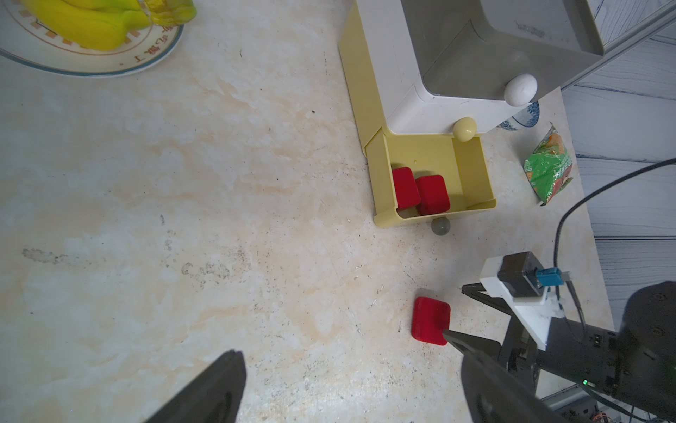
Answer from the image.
Operator: Which way should the white knob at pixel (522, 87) be pushed to move it toward the middle of the photo, left or right?
Robot: left
Operator: After spinning the image half a turn, is the white knob on the left-hand side?
Robot: yes
